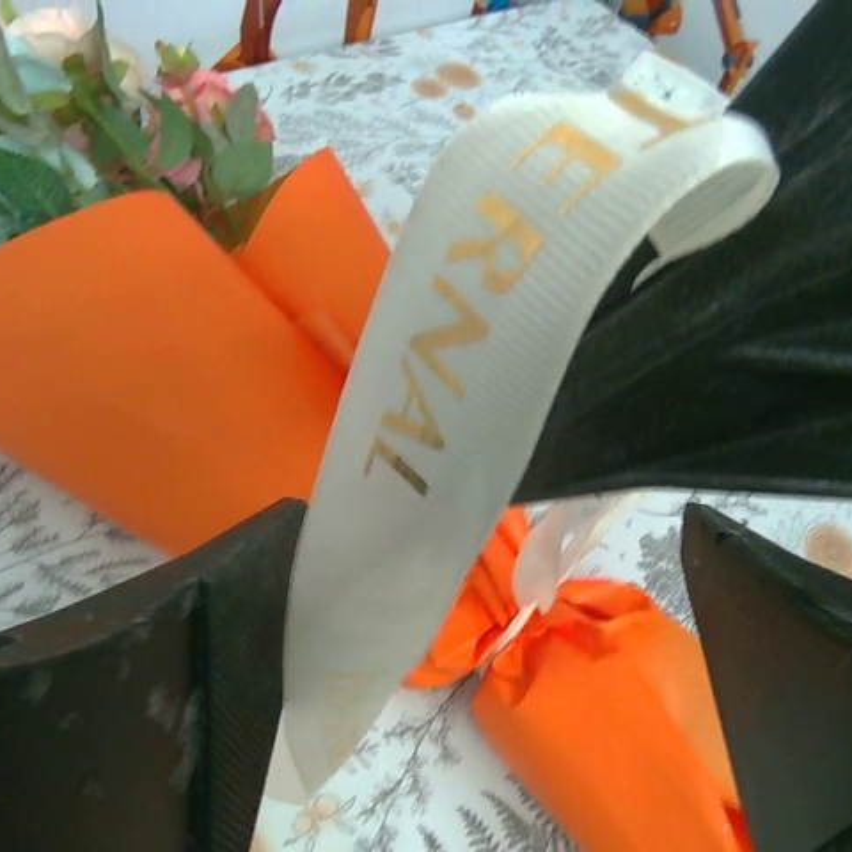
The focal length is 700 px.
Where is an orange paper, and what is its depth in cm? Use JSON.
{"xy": [595, 705], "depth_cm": 26.9}
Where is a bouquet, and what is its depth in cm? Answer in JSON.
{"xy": [52, 123], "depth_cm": 34.6}
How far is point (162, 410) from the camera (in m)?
0.27
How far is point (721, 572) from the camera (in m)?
0.12
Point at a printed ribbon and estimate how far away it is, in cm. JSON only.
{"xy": [544, 194], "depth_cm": 6.4}
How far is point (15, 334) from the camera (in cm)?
26.9
